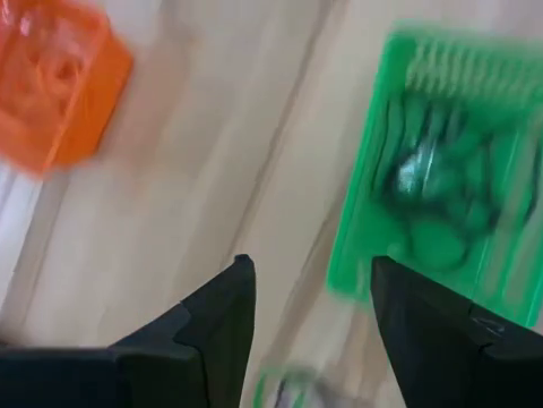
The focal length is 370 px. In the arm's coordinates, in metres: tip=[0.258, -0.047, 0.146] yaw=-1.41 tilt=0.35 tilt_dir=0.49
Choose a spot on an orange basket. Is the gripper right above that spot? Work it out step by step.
Orange basket: at (25, 61)
Where the gripper would land: (322, 230)
Error right in the picture ≈ -0.233 m
Error up in the picture ≈ 0.131 m
Picture right, in the arm's axes = (cos(yaw), sin(yaw)) = (cos(-1.41), sin(-1.41)) = (0.160, -0.987)
Picture up, in the arm's axes = (-sin(yaw), cos(yaw)) = (0.987, 0.160)
Move = error right × picture right + error up × picture up = -0.233 × (0.160, -0.987) + 0.131 × (0.987, 0.160) = (0.092, 0.251) m
Goal = tip + move = (0.258, -0.047) + (0.092, 0.251) = (0.350, 0.204) m
Distance to move = √(0.092² + 0.251²) = 0.267 m
Lined up (within 0.02 m)? 0.267 ≥ 0.02, so no
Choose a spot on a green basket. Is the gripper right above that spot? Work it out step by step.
Green basket: at (528, 85)
Where the gripper would land: (322, 230)
Error right in the picture ≈ 0.117 m
Error up in the picture ≈ 0.087 m
Picture right, in the arm's axes = (cos(yaw), sin(yaw)) = (cos(-1.41), sin(-1.41)) = (0.160, -0.987)
Picture up, in the arm's axes = (-sin(yaw), cos(yaw)) = (0.987, 0.160)
Move = error right × picture right + error up × picture up = 0.117 × (0.160, -0.987) + 0.087 × (0.987, 0.160) = (0.105, -0.102) m
Goal = tip + move = (0.258, -0.047) + (0.105, -0.102) = (0.363, -0.149) m
Distance to move = √(0.105² + (-0.102)²) = 0.146 m
Lined up (within 0.02 m)? 0.146 ≥ 0.02, so no
